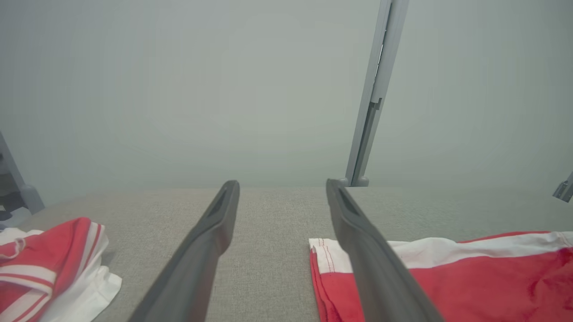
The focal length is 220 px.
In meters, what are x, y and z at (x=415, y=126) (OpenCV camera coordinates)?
(0.412, -0.143, 0.700)

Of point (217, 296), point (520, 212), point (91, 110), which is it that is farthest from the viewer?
point (91, 110)

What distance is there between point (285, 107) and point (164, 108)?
0.320m

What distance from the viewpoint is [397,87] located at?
25.11 inches

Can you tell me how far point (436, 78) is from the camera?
635mm

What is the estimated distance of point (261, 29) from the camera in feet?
1.718

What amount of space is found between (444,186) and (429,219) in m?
0.611

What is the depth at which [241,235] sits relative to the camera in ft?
0.947

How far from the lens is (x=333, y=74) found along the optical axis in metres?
0.593

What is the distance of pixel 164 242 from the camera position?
27.1 cm

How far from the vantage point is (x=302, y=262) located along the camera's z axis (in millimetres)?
253

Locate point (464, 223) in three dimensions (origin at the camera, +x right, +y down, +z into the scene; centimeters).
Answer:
(28.0, 8.4, 33.9)

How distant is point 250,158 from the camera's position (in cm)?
66.9

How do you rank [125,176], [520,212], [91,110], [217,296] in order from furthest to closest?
1. [125,176]
2. [91,110]
3. [520,212]
4. [217,296]

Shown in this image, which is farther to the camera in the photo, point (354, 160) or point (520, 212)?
point (354, 160)

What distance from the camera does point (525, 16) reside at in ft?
1.885

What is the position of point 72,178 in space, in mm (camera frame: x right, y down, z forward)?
(-622, 22, 611)

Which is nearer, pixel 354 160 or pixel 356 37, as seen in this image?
pixel 356 37

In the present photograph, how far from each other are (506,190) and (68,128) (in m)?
1.084

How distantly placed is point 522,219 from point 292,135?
52.7 cm

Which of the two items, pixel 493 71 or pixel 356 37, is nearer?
pixel 356 37

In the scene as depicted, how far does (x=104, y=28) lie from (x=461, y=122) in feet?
3.366

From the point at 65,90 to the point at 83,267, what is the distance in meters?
0.547
